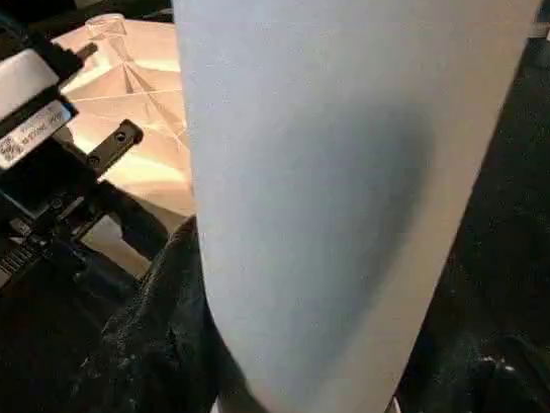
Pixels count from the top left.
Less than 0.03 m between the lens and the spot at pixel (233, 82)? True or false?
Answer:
False.
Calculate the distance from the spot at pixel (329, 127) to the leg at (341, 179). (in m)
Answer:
0.007 m.
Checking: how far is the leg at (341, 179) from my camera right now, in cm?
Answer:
4.9 cm.
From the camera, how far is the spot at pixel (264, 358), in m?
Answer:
0.068 m.
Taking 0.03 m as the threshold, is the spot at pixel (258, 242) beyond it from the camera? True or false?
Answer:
True.
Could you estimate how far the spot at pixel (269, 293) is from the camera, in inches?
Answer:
2.4 in.
